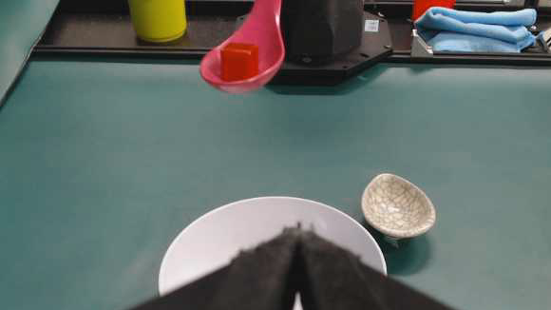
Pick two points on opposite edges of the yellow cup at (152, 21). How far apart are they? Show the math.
Actual size ≈ 7.1 cm
Endpoints: (131, 21), (186, 21)
Size in the image = 186 - 131 = 55 px
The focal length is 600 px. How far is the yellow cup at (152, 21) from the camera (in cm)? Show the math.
Depth = focal length · actual size / size in the image = 600 · 7.1 / 55 = 77.5 cm
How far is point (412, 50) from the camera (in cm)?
75.3
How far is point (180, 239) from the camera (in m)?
0.36
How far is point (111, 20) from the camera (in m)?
0.84
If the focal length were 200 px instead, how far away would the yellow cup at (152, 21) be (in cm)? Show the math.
Depth = focal length · actual size / size in the image = 200 · 7.1 / 55 = 25.8 cm
